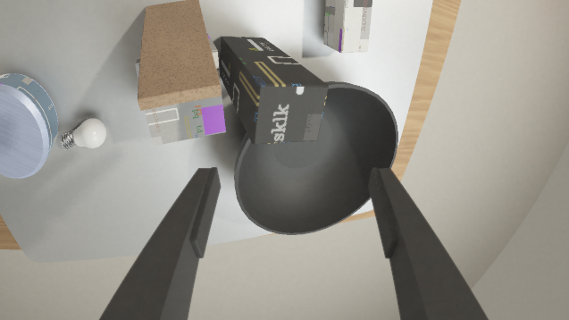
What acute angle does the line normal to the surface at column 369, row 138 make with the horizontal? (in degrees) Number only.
36

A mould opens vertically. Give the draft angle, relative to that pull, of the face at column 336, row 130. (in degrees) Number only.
82

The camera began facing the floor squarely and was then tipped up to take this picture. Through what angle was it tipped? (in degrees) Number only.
40

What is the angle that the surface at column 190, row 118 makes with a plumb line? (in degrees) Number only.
90

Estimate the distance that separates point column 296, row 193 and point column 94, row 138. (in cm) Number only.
21.0

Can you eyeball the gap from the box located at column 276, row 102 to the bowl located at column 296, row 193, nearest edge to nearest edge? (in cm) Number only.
0.7

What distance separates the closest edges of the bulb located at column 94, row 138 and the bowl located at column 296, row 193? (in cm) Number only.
11.3

